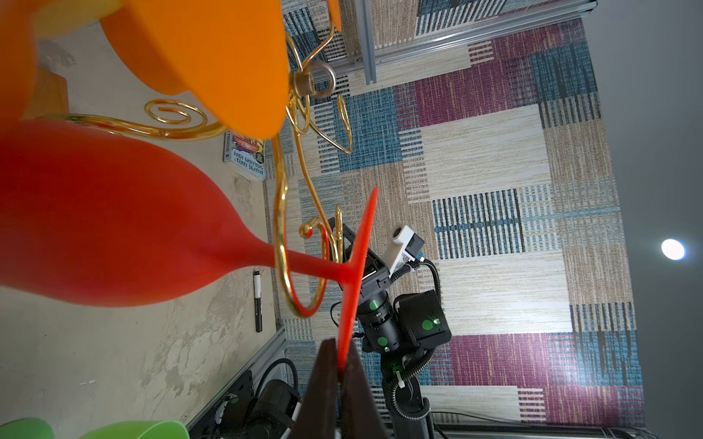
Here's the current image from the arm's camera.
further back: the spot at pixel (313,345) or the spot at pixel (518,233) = spot at pixel (313,345)
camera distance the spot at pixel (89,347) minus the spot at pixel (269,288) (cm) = -43.2
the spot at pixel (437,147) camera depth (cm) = 71.1
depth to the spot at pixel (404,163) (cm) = 73.1
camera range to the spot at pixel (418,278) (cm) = 71.0
